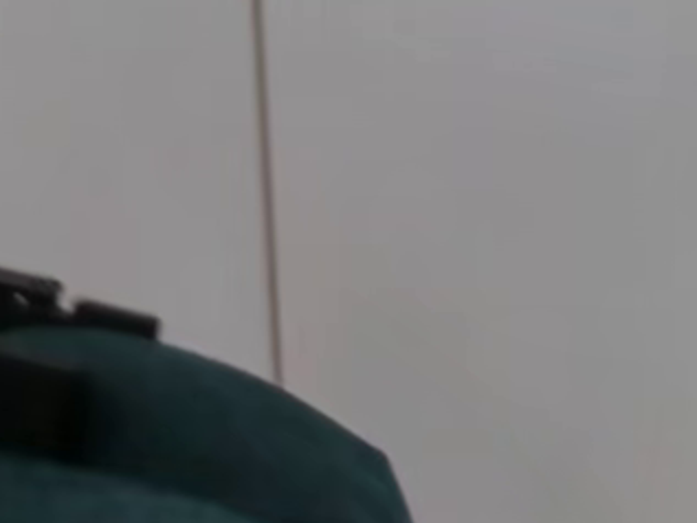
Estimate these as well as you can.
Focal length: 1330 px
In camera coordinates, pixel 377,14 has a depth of 18.3 inches.
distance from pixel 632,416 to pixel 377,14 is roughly 6.3 inches
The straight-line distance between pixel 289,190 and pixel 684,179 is 5.5 inches.
